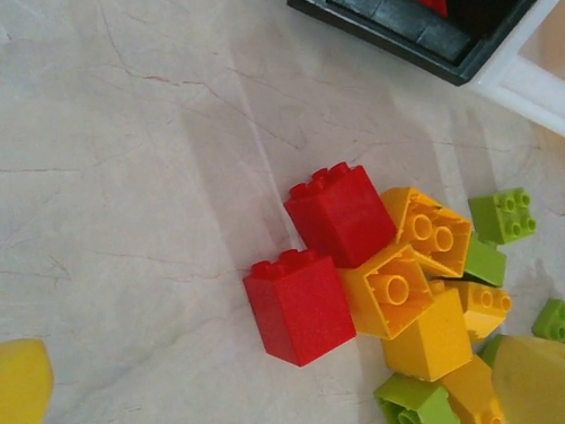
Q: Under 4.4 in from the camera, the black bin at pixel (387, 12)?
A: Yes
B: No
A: B
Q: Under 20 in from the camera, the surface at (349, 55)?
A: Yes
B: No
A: A
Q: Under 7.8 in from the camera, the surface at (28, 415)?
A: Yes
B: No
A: A
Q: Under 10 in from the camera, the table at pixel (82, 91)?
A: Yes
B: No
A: A
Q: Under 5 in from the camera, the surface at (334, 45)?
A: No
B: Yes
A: A
